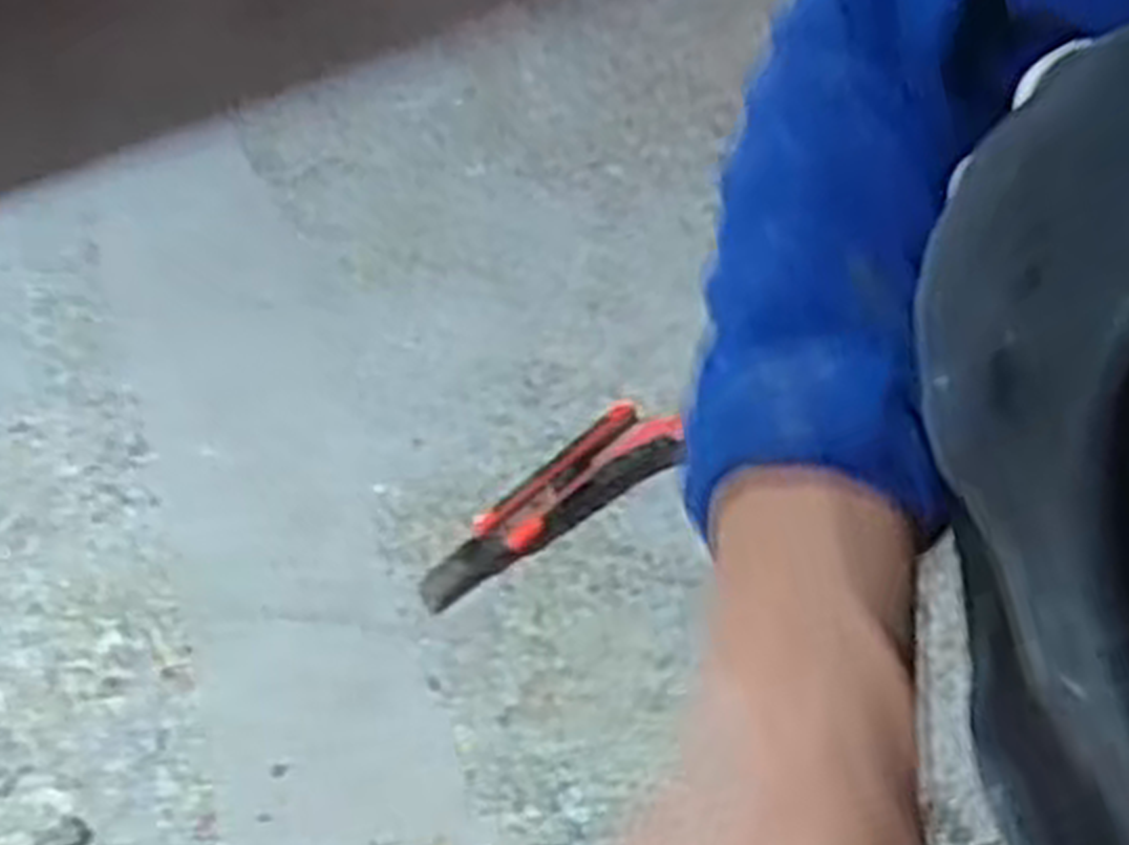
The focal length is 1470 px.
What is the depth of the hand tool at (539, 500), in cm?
77.6
